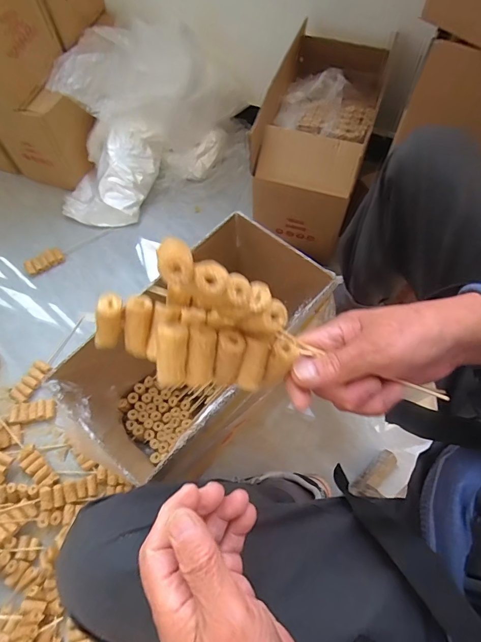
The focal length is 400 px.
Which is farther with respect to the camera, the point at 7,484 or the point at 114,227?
the point at 114,227

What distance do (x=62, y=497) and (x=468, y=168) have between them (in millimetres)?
805

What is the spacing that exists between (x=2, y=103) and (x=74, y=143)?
0.513 ft

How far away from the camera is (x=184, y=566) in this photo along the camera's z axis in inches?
8.84

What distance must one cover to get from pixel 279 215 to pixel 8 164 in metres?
0.735

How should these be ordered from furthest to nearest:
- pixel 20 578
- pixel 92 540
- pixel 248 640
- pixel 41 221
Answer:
pixel 41 221
pixel 20 578
pixel 92 540
pixel 248 640

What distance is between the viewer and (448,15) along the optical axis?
1.428 ft

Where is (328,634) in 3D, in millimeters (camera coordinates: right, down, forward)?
(68, 243, 307)

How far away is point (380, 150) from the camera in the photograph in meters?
1.065

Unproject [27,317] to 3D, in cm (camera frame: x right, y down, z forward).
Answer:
(-48.3, -0.7, 89.6)

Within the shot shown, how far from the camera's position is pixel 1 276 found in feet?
3.054

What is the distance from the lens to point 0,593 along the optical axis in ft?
2.211

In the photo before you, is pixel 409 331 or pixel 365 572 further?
pixel 365 572

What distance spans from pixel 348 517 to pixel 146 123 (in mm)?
920

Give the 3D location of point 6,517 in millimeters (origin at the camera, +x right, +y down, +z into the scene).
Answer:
(-411, 345, 694)

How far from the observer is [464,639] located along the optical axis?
27.6 centimetres

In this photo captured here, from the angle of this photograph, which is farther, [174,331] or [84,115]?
[84,115]

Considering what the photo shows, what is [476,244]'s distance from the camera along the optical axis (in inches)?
16.12

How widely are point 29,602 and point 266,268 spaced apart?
0.672 metres

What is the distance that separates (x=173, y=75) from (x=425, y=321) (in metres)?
0.837

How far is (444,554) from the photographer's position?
1.020 feet

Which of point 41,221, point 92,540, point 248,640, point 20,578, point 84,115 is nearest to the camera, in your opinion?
point 248,640

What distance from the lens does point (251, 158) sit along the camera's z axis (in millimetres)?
745
